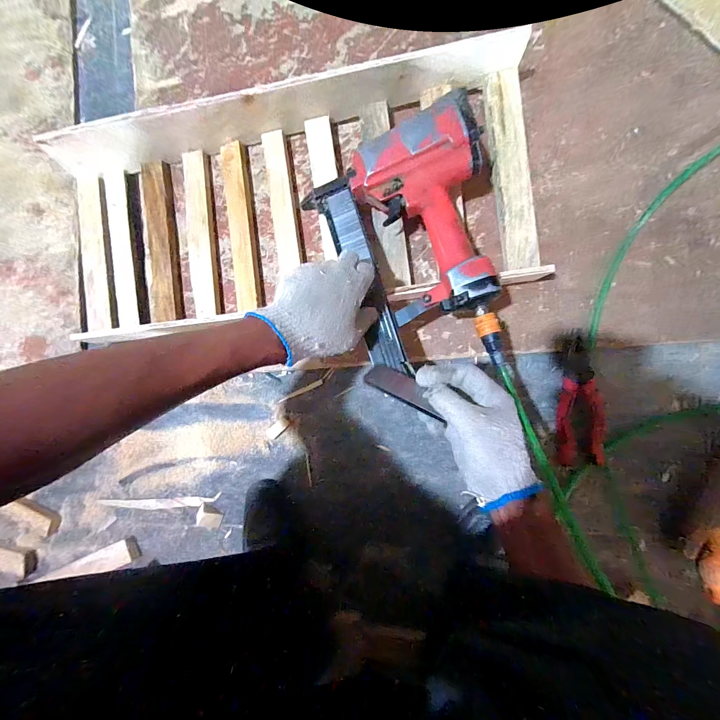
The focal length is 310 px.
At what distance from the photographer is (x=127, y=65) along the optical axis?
56.5 centimetres

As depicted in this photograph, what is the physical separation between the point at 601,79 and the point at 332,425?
64.5cm

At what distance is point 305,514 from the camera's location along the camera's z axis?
497mm

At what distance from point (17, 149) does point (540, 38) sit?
895 mm

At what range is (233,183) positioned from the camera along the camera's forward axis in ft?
1.603

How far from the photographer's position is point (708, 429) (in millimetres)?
420

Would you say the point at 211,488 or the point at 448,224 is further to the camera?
the point at 211,488

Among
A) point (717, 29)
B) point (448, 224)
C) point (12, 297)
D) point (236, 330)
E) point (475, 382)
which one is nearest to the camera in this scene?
point (236, 330)

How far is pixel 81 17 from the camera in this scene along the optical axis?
0.560 metres

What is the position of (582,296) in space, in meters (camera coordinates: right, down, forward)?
(0.313, -0.089, 0.437)

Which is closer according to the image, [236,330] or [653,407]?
[236,330]

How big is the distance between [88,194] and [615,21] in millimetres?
847

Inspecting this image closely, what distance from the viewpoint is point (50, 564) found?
563mm

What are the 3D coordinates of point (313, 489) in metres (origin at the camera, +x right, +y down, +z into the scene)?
(-0.075, 0.211, 0.507)

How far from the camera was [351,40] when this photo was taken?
493 mm

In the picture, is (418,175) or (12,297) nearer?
(418,175)

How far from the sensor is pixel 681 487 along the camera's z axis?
42.3 cm

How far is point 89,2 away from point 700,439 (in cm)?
121.5

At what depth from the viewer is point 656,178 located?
17.04 inches

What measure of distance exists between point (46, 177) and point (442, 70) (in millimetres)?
699

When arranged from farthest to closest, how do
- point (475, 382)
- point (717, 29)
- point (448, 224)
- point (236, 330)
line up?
1. point (717, 29)
2. point (448, 224)
3. point (475, 382)
4. point (236, 330)

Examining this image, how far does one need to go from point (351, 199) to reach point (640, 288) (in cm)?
42.1

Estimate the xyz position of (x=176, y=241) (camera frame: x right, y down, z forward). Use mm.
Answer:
(-307, -198, 521)
